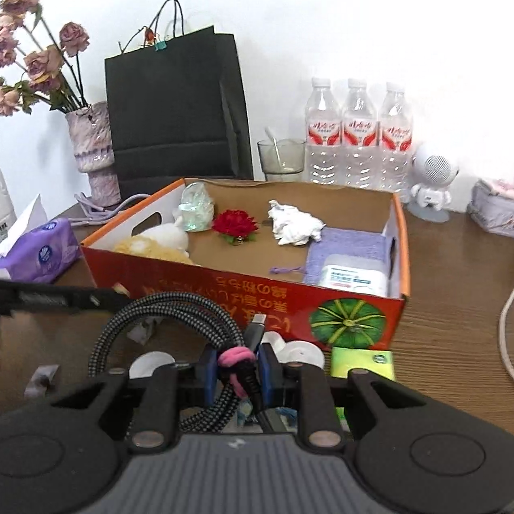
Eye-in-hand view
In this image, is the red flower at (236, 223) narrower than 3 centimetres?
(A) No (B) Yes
(A)
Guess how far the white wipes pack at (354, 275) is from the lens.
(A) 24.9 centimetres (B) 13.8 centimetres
(A)
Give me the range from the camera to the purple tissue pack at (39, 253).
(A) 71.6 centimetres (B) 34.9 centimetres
(B)
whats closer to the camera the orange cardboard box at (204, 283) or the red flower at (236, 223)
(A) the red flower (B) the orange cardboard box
(B)
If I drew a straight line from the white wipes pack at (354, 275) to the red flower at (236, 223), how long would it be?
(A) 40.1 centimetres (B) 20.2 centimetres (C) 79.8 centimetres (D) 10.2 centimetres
(B)
